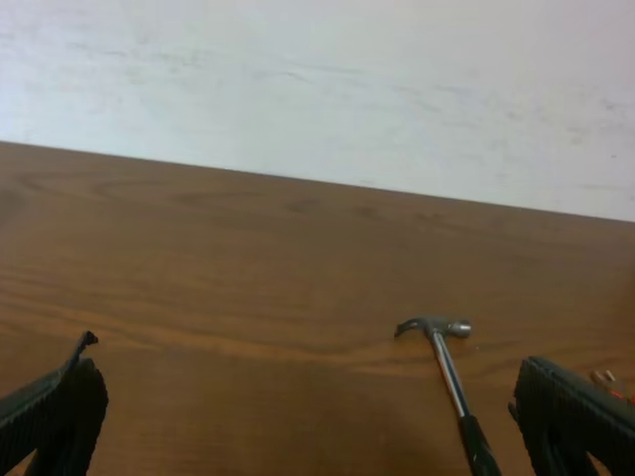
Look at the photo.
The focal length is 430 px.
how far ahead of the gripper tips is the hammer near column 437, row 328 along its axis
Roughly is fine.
23 cm
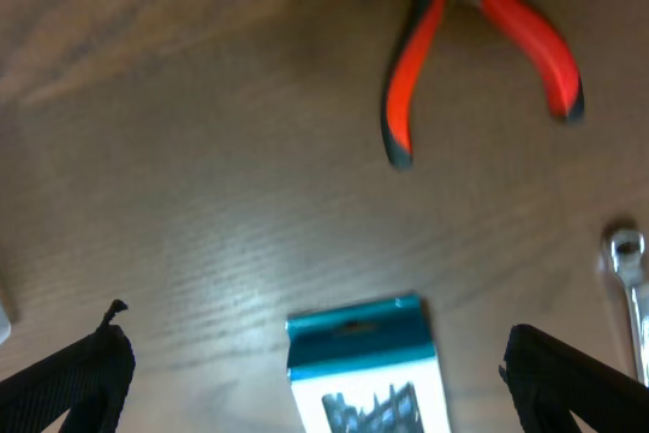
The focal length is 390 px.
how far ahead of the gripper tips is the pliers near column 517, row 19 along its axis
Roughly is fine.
10 cm
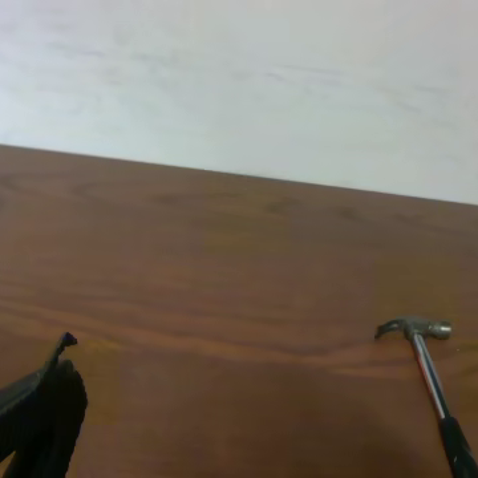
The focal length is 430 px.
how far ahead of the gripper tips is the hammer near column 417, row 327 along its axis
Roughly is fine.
23 cm
